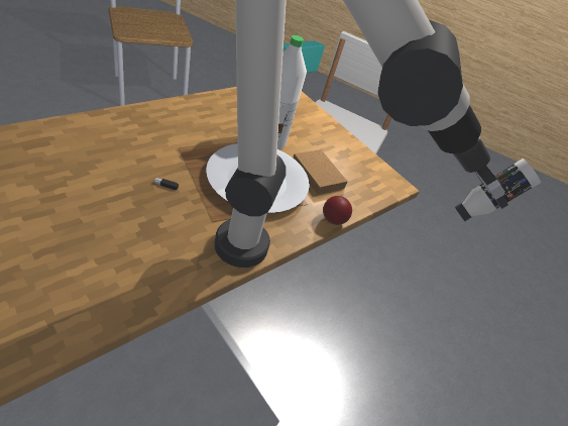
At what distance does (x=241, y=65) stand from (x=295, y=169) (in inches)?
21.26

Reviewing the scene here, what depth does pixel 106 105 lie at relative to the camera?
263.7 cm

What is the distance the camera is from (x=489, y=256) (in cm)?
246.2

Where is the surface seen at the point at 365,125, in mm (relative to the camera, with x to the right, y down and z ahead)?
(449, -480, 2284)

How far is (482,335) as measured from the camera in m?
2.038

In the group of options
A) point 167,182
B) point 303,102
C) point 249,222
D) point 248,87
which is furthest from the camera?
point 303,102

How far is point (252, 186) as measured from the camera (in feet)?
2.432

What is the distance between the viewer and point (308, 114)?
139.2 cm

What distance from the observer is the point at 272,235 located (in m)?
0.978

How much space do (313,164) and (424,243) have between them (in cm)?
148.6

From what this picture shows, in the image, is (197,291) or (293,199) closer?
(197,291)

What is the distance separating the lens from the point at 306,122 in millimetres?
1354

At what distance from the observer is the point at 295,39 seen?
1014 millimetres

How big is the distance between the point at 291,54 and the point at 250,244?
1.617ft

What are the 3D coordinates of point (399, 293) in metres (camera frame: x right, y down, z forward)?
(0.586, 0.409, 2.108)

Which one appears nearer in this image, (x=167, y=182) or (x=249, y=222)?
(x=249, y=222)

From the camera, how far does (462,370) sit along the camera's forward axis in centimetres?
187.2

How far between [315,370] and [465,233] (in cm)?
141.0

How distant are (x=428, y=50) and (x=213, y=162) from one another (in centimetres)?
73.3

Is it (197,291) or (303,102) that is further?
(303,102)

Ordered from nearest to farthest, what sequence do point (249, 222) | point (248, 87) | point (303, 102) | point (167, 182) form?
point (248, 87) → point (249, 222) → point (167, 182) → point (303, 102)

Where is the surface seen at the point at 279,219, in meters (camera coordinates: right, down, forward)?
(-0.010, 0.016, 1.020)

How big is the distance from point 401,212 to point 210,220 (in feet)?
6.003
